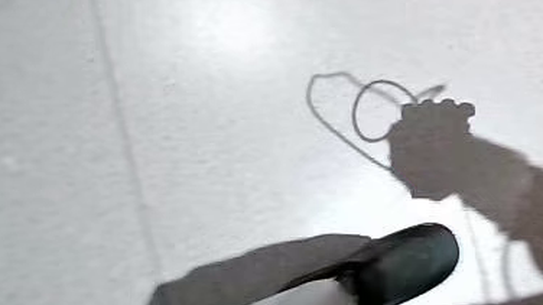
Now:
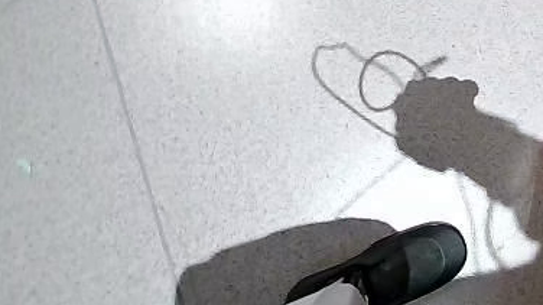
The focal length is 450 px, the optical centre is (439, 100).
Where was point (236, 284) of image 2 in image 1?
[223, 286]
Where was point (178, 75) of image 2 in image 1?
[173, 73]
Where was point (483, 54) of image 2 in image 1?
[480, 54]
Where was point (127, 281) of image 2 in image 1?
[111, 283]
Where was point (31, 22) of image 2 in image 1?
[26, 19]
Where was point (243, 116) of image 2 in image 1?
[237, 114]
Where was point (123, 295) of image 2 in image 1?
[105, 298]
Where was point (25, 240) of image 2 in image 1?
[6, 239]
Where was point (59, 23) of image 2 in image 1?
[55, 20]
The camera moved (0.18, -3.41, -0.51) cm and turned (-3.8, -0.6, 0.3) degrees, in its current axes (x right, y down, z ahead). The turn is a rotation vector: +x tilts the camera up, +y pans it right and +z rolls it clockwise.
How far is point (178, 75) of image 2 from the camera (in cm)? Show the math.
In image 1: (173, 73)
Lens distortion: small
With the camera's turn undone = (173, 73) rotated by (3.8, 0.6, -0.3) degrees = (178, 45)
Parallax in y = 45 - 75 = -30 px
Pixels from centre = 45 - 100 = -55 px
Depth = (focal length × move down - pixels from centre × move ahead) / parallax = (450 × (-3.41) - (-55) × (-0.51)) / (-30) = (-1534.5 - 28.05) / (-30) = -1562.55 / (-30) = 52.1 cm
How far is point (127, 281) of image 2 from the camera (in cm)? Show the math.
In image 1: (111, 283)
Lens distortion: small
With the camera's turn undone = (111, 283) rotated by (3.8, 0.6, -0.3) degrees = (127, 250)
Parallax in y = 250 - 281 = -31 px
Pixels from centre = 250 - 100 = 150 px
Depth = (focal length × move down - pixels from centre × move ahead) / parallax = (450 × (-3.41) - 150 × (-0.51)) / (-31) = (-1534.5 - (-76.5)) / (-31) = -1458 / (-31) = 47.0 cm
